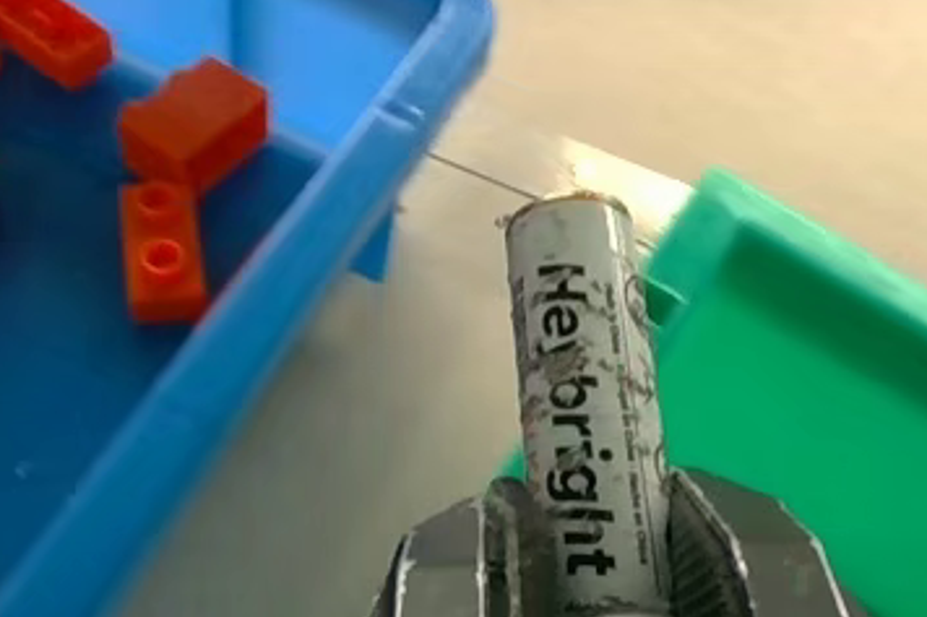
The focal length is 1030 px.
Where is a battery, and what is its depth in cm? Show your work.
Position in the image: (576, 417)
Edges: (523, 434), (660, 417)
Apparent size = √((660 - 523)² + (434 - 417)²) = 138 px
Actual size ≈ 1.3 cm
Depth = focal length × actual size / apparent size = 1030 × 1.3 / 138 = 9.7 cm
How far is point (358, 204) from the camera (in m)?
0.177
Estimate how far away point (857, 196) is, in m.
0.269
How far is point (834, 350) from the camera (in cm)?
15.6
